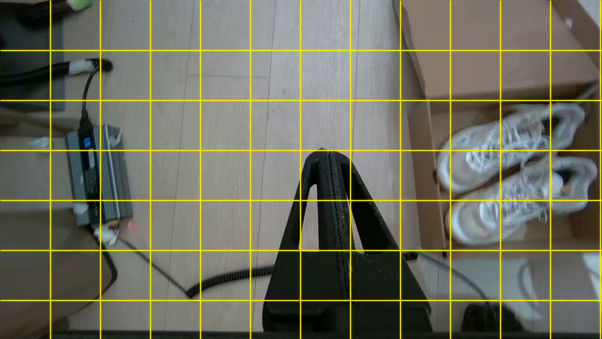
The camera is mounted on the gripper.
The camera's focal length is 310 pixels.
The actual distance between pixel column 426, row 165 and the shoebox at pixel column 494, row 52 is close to 27.4 centimetres.
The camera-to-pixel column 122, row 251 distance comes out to 72.6 centimetres.
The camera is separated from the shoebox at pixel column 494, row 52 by 62.3 centimetres.
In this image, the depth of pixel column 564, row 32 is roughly 63.7 centimetres.
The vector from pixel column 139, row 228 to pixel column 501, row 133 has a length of 83.1 centimetres.
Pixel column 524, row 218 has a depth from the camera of 60.2 centimetres.
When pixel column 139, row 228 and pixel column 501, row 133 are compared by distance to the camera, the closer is pixel column 501, row 133.
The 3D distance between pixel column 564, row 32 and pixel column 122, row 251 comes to 110.2 centimetres.
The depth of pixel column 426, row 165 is 62.0 centimetres.
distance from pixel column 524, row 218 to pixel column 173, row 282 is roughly 77.2 centimetres
